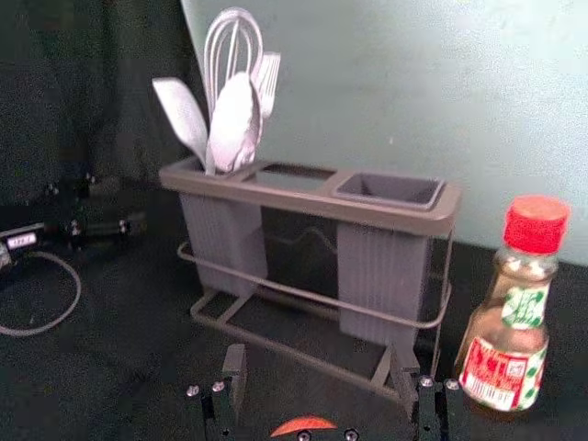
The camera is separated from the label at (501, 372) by 9.9 inches.
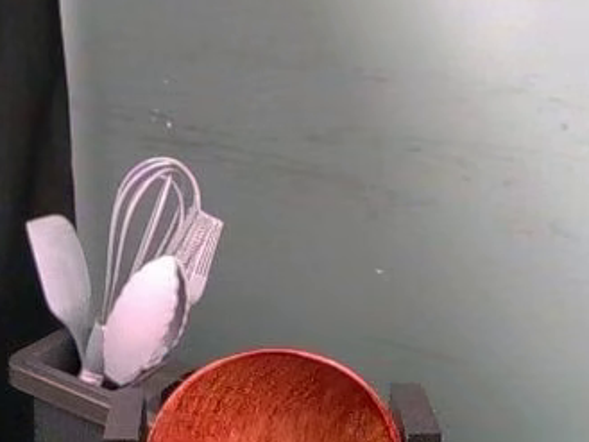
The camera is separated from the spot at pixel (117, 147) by 39.9 inches.
